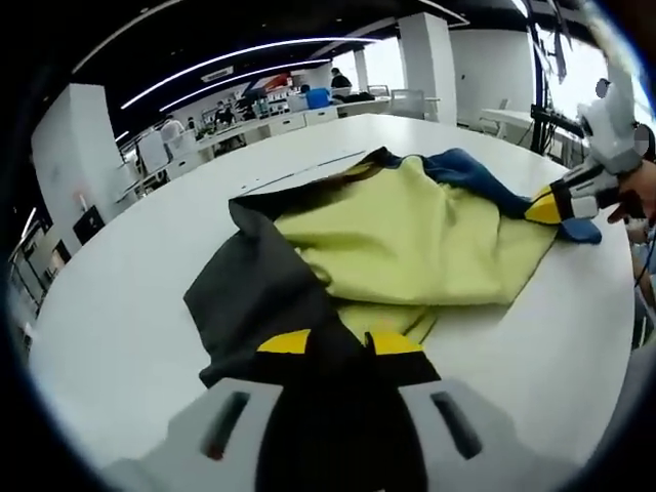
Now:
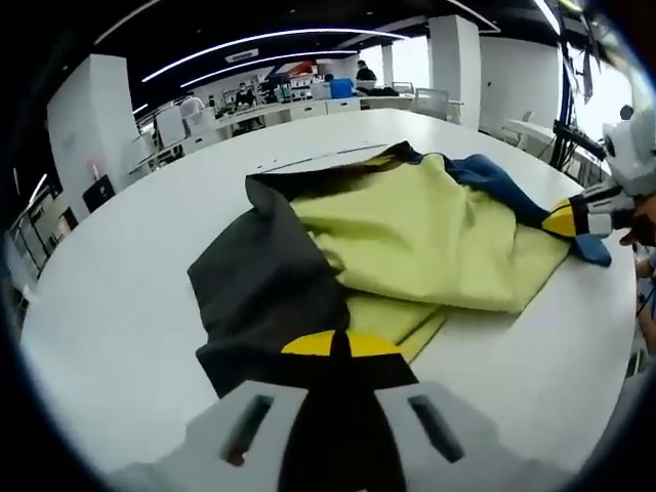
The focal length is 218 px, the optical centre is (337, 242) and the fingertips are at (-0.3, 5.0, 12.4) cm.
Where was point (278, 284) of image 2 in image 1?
[268, 302]
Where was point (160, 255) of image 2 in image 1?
[154, 284]
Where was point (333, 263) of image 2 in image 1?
[321, 277]
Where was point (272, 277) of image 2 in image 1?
[262, 296]
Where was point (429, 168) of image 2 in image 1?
[409, 172]
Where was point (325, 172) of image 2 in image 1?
[305, 188]
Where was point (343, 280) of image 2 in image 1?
[333, 291]
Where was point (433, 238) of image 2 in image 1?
[415, 241]
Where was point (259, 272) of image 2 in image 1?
[251, 293]
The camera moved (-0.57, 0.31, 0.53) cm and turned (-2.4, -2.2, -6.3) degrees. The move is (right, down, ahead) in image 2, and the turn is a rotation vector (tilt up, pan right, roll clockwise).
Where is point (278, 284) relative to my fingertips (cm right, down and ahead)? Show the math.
Same point in image 1: (268, 302)
Lens distortion: small
Without the rotation = (268, 302) rotated by (2.4, 2.2, 6.3) degrees = (272, 284)
Parallax in x = 272 − 278 = -6 px, too small to triangulate
Depth by eye ≈ 14.1 cm
Right of the camera ≈ -4.0 cm
Down from the camera ≈ 2.8 cm
From the fingertips = (right, down, depth) − fingertips = (-4.0, 2.8, 14.1) − (-0.3, 5.0, 12.4) = (-3.7, -2.2, 1.7) cm
Between the fingers? no
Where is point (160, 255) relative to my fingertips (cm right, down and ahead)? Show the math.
Same point in image 1: (154, 284)
Lens distortion: too large to triangulate
Depth by eye ≈ 21.3 cm
Right of the camera ≈ -23.1 cm
Down from the camera ≈ 1.7 cm
From the fingertips = (right, down, depth) − fingertips = (-23.1, 1.7, 21.3) − (-0.3, 5.0, 12.4) = (-22.8, -3.3, 8.9) cm
Between the fingers? no
